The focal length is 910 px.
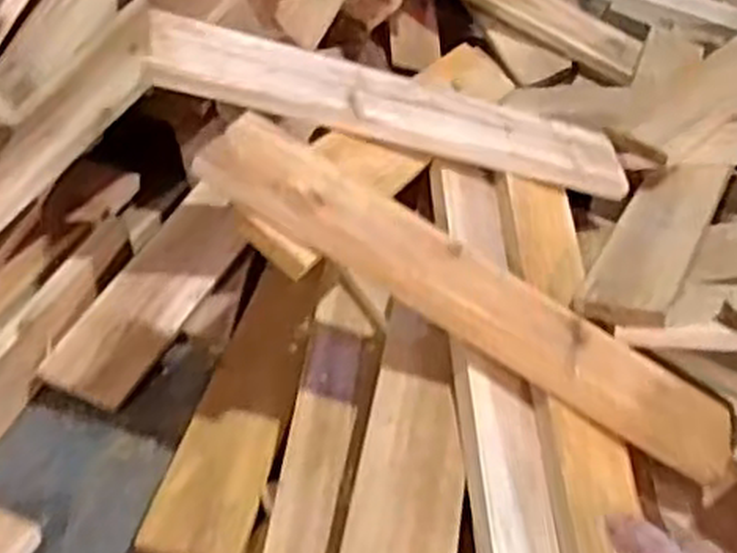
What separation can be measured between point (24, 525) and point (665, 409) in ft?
1.75

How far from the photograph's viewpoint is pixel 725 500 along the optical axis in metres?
0.80

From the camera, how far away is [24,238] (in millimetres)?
918

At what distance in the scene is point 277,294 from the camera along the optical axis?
0.92 meters

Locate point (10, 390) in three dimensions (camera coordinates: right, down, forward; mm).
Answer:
(-316, 100, 797)

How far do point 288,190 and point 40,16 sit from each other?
45.2cm

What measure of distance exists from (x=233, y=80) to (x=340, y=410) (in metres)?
0.30

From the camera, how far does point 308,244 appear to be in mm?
706

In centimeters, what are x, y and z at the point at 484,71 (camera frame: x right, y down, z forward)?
(14.3, -25.4, 113.1)

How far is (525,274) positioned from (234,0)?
414mm

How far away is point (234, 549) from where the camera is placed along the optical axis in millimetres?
709

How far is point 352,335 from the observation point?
2.736ft

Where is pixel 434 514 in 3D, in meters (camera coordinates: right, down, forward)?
(0.047, 0.171, 0.657)

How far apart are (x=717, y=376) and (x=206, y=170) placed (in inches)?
19.23

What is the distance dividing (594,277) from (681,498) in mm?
209

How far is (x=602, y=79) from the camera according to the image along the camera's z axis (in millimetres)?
1273

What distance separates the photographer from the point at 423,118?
34.60 inches

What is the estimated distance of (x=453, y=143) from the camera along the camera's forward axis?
87.4cm
